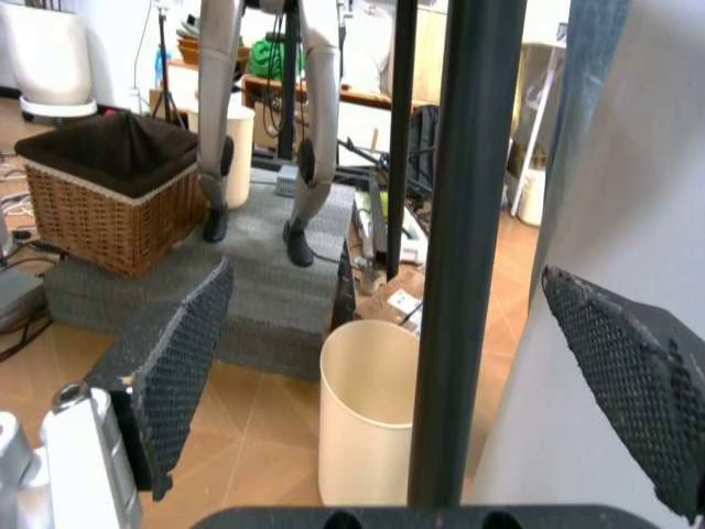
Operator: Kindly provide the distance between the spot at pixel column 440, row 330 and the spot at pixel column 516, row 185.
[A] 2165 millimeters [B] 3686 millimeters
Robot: A
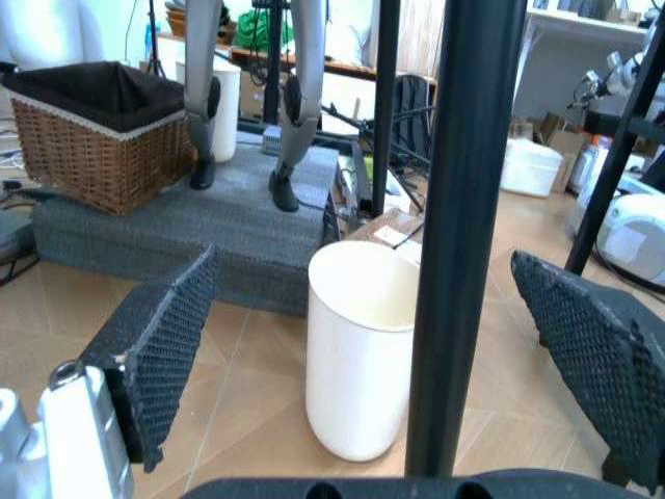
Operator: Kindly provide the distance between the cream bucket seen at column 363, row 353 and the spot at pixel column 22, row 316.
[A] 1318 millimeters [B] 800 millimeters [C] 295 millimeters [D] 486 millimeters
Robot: B
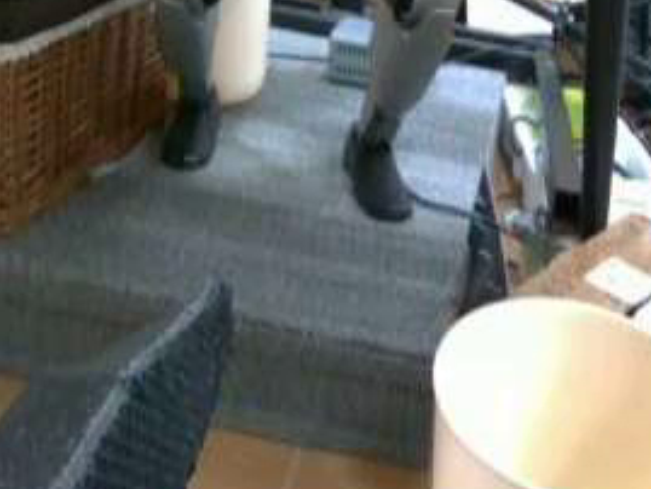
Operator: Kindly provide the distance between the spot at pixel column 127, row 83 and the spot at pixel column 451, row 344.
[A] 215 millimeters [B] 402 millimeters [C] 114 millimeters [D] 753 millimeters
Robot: D
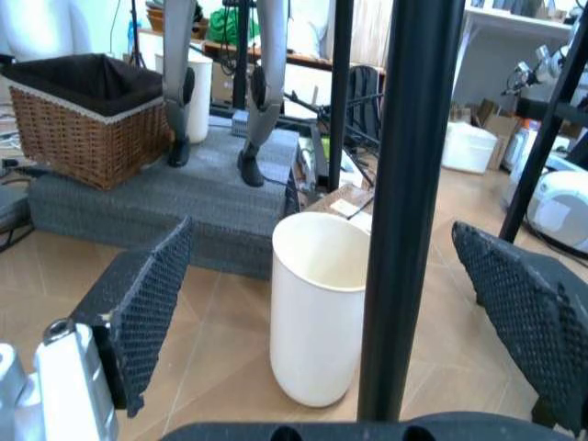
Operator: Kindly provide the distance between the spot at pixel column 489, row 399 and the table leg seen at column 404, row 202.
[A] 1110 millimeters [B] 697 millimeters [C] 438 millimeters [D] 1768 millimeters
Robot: B
